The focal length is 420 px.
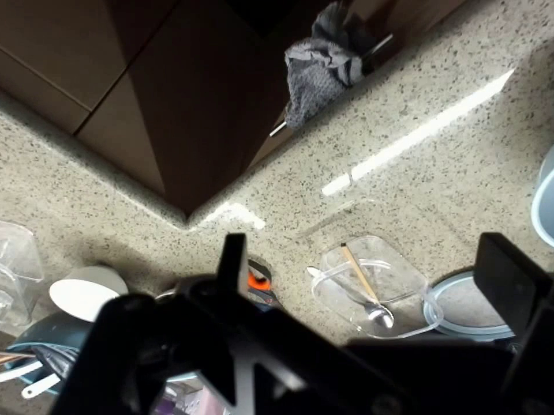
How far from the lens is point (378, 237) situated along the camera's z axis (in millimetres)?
578

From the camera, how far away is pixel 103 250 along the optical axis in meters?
0.672

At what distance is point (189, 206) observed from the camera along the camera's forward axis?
0.648m

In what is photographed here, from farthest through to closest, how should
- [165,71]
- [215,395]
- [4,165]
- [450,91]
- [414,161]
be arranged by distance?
[165,71] > [4,165] > [414,161] > [450,91] > [215,395]

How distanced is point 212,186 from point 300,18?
550mm

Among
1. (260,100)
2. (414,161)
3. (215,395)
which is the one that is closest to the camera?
(215,395)

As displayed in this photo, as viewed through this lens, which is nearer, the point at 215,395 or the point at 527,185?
the point at 215,395

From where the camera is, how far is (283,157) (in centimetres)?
49.7

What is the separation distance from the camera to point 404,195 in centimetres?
51.7

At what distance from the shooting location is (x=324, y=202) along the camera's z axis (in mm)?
540

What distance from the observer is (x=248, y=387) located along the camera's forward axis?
3.89 inches

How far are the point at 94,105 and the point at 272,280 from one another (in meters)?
0.378

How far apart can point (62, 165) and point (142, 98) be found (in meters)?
0.207

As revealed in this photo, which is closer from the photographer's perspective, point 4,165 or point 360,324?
point 4,165

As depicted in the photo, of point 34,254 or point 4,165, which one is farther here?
point 34,254

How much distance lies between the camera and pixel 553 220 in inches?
17.13

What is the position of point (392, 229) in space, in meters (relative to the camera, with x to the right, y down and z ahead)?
(0.153, 0.029, 0.561)

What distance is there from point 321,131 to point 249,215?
0.169 metres

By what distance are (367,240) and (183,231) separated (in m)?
0.261

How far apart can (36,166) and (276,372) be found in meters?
0.574

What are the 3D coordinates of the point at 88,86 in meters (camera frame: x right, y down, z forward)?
(-0.283, -0.181, 0.640)

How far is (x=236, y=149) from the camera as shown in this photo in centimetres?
75.3

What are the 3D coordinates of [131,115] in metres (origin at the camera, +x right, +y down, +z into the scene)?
(-0.229, -0.145, 0.670)
